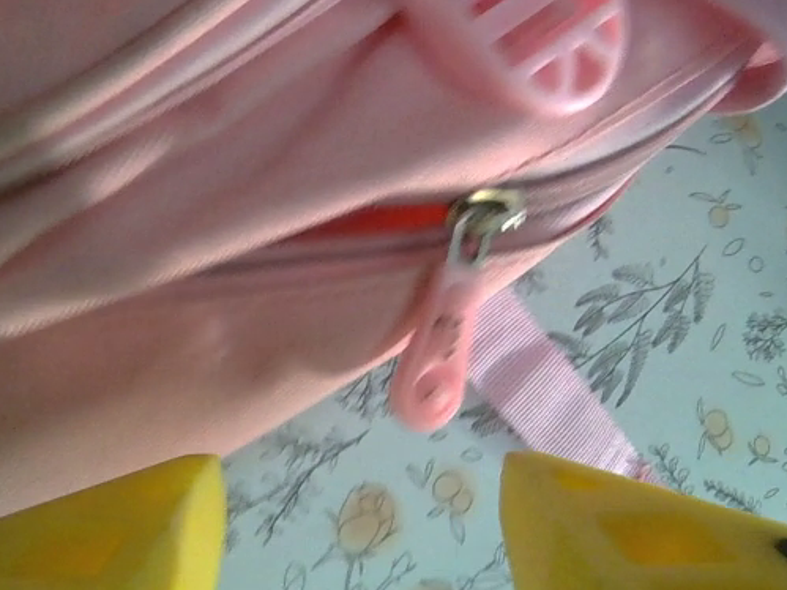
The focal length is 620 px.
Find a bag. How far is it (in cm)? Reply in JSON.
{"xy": [197, 149], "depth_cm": 9.3}
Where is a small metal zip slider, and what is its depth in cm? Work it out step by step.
Pixel: (429, 382)
Opposite edges: (414, 427), (496, 190)
Apparent size = sqrt((496 - 414)^2 + (427 - 190)^2) = 251 px
Real size ≈ 4.4 cm
Distance from the camera = focal length * real size / apparent size = 620 * 4.4 / 251 = 10.9 cm
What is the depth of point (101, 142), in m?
0.087
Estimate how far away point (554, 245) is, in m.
0.122
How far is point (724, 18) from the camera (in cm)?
11.3
